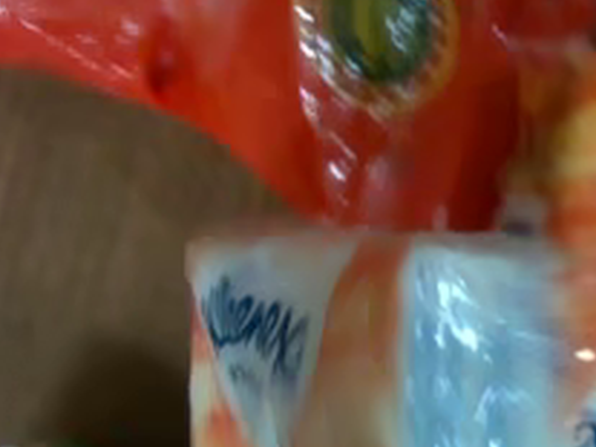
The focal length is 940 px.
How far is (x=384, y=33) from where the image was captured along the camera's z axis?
15.2 centimetres

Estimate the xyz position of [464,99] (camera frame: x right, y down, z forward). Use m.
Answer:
(0.028, -0.020, 0.152)

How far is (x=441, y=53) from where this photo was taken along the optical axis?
0.152 meters

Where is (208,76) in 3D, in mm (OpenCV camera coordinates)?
(-13, -23, 157)

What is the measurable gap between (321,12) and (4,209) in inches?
3.10

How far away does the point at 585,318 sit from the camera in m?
0.132

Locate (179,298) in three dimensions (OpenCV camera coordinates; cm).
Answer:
(-2.1, 1.5, 18.7)

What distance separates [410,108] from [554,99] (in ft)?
0.081

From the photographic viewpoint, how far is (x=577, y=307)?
13.2 cm

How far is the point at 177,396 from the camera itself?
0.185 m

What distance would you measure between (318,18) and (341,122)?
1.7 cm

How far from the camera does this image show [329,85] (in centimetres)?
15.2

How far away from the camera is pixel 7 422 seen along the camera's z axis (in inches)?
7.46

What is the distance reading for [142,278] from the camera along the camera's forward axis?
0.189 metres

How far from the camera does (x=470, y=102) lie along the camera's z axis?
5.97 inches
